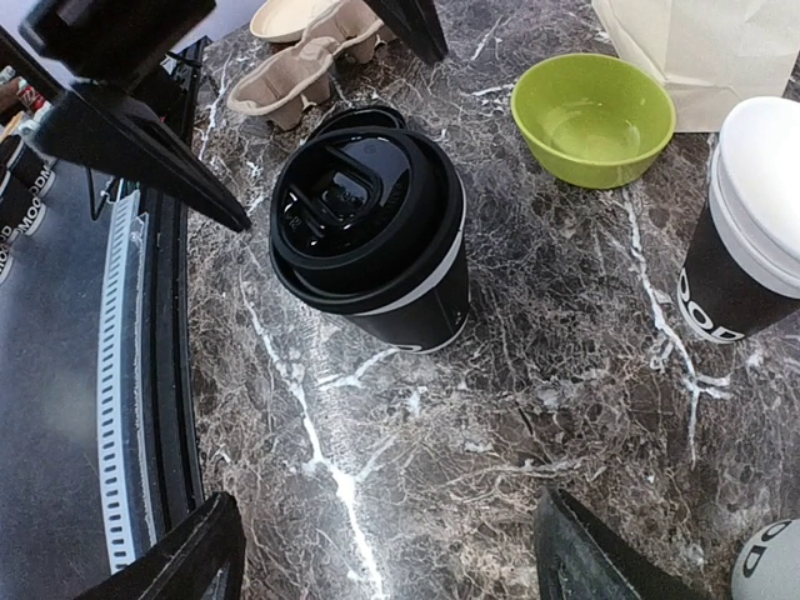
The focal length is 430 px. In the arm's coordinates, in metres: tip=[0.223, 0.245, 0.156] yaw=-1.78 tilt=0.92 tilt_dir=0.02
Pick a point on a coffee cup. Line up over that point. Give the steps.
Coffee cup: at (740, 274)
Spot straight below the gripper: (464, 499)
Gap right in the picture ~ 0.138 m
Gap up in the picture ~ 0.076 m
Picture right, in the arm's axes = (cos(yaw), sin(yaw)) = (cos(-1.78), sin(-1.78)) = (-0.208, -0.978)
Picture up, in the arm's axes = (-sin(yaw), cos(yaw)) = (0.978, -0.208)
Move = gap right * picture right + gap up * picture up = 0.138 * (-0.208, -0.978) + 0.076 * (0.978, -0.208) = (0.046, -0.151) m
New position = tip + move = (0.223, 0.245) + (0.046, -0.151) = (0.269, 0.094) m
Distance to move = sqrt(0.046**2 + (-0.151)**2) = 0.158 m
Lined up to begin with (within 0.02 m)? 0.158 >= 0.02, so no
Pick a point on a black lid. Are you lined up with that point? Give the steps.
Black lid: at (356, 205)
Spot straight below the gripper: (464, 499)
Gap right in the picture ~ -0.021 m
Gap up in the picture ~ 0.113 m
Picture right, in the arm's axes = (cos(yaw), sin(yaw)) = (cos(-1.78), sin(-1.78)) = (-0.208, -0.978)
Picture up, in the arm's axes = (-sin(yaw), cos(yaw)) = (0.978, -0.208)
Move = gap right * picture right + gap up * picture up = -0.021 * (-0.208, -0.978) + 0.113 * (0.978, -0.208) = (0.115, -0.003) m
New position = tip + move = (0.223, 0.245) + (0.115, -0.003) = (0.338, 0.242) m
Distance to move = sqrt(0.115**2 + (-0.003)**2) = 0.115 m
Lined up (within 0.02 m)? 0.115 >= 0.02, so no
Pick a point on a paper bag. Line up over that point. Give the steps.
Paper bag: at (718, 53)
Spot straight below the gripper: (464, 499)
Gap right in the picture ~ 0.207 m
Gap up in the picture ~ 0.234 m
Picture right, in the arm's axes = (cos(yaw), sin(yaw)) = (cos(-1.78), sin(-1.78)) = (-0.208, -0.978)
Picture up, in the arm's axes = (-sin(yaw), cos(yaw)) = (0.978, -0.208)
Move = gap right * picture right + gap up * picture up = 0.207 * (-0.208, -0.978) + 0.234 * (0.978, -0.208) = (0.186, -0.251) m
New position = tip + move = (0.223, 0.245) + (0.186, -0.251) = (0.409, -0.006) m
Distance to move = sqrt(0.186**2 + (-0.251)**2) = 0.312 m
Lined up to begin with (within 0.02 m)? 0.312 >= 0.02, so no
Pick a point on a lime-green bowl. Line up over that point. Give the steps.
Lime-green bowl: at (593, 118)
Spot straight below the gripper: (464, 499)
Gap right in the picture ~ 0.123 m
Gap up in the picture ~ 0.252 m
Picture right, in the arm's axes = (cos(yaw), sin(yaw)) = (cos(-1.78), sin(-1.78)) = (-0.208, -0.978)
Picture up, in the arm's axes = (-sin(yaw), cos(yaw)) = (0.978, -0.208)
Move = gap right * picture right + gap up * picture up = 0.123 * (-0.208, -0.978) + 0.252 * (0.978, -0.208) = (0.221, -0.173) m
New position = tip + move = (0.223, 0.245) + (0.221, -0.173) = (0.444, 0.072) m
Distance to move = sqrt(0.221**2 + (-0.173)**2) = 0.281 m
Lined up to begin with (within 0.02 m)? 0.281 >= 0.02, so no
